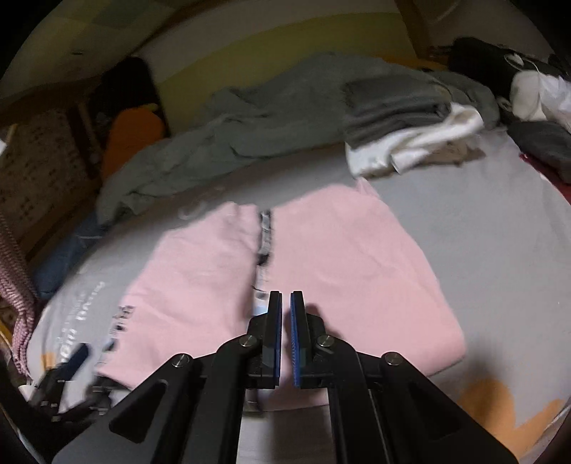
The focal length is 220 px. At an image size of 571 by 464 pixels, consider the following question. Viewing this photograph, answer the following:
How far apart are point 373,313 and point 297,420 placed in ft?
0.258

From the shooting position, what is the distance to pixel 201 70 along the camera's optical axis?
31.27 inches

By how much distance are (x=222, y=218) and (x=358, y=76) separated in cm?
65.6

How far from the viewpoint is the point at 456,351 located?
8.2 cm

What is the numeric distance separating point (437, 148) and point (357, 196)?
0.152 m

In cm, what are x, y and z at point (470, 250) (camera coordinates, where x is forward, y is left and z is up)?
(13.1, -15.2, -0.8)

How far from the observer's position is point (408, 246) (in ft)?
0.504

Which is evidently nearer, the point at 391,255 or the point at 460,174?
the point at 391,255

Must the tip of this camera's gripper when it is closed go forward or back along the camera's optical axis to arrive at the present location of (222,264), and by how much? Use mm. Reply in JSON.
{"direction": "forward", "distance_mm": 62}

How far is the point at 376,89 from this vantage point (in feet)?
0.859

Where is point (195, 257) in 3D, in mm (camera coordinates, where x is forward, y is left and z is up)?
(210, 91, -17)

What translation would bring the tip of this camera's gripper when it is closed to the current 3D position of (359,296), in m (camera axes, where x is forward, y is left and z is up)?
(0.002, -0.047, 0.001)

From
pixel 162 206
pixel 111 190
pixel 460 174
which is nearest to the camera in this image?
pixel 460 174

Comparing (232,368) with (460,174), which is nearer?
(232,368)

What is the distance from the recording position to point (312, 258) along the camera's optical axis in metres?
0.173

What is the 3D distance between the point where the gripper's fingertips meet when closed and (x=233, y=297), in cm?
4.8

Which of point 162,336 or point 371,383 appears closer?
point 371,383

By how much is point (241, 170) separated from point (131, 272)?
38.3 centimetres

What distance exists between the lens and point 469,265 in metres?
0.123

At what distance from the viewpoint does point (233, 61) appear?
2.559ft

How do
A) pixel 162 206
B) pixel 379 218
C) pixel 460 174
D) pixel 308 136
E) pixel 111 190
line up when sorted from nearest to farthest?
1. pixel 379 218
2. pixel 460 174
3. pixel 308 136
4. pixel 162 206
5. pixel 111 190

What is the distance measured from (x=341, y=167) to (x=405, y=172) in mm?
118

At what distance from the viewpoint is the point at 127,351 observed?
132 millimetres

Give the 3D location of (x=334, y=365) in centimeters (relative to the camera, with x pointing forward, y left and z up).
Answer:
(6.4, -1.7, -4.2)

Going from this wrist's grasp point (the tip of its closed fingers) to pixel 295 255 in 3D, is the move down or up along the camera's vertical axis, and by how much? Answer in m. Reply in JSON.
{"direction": "up", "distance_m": 0.024}

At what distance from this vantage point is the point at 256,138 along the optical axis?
1.745 feet

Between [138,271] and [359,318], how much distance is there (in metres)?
0.332
